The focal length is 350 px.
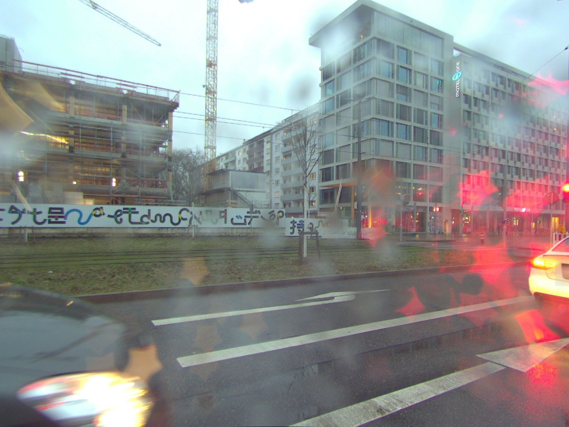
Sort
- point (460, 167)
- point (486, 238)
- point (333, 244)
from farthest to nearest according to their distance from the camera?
point (460, 167) > point (486, 238) > point (333, 244)

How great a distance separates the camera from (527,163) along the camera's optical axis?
76084mm

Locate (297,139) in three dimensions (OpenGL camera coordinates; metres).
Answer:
(0.43, 2.40, -11.86)

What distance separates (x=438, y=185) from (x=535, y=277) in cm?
6399

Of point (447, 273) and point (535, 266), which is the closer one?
point (535, 266)

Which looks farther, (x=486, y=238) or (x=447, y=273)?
(x=486, y=238)

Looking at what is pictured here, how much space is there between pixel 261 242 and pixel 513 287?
16257 millimetres

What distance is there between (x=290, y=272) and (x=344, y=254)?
5854 millimetres

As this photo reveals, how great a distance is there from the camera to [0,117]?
3521cm

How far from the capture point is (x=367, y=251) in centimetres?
1599

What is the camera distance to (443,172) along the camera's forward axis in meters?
64.8

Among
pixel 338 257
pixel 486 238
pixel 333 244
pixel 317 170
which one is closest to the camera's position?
pixel 338 257

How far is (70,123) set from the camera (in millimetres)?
38711

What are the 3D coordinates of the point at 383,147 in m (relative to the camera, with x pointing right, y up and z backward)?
(16.08, 10.35, -57.21)

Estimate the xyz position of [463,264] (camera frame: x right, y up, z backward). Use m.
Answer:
(5.64, -1.54, -11.12)

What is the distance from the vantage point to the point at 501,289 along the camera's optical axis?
5846 mm

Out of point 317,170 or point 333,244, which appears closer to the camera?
point 333,244

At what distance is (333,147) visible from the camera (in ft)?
207

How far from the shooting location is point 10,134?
35867 mm

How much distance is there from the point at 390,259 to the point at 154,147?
46.6 metres

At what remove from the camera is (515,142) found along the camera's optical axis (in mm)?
73771

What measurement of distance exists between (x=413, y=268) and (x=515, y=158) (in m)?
78.5

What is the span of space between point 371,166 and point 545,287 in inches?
2044
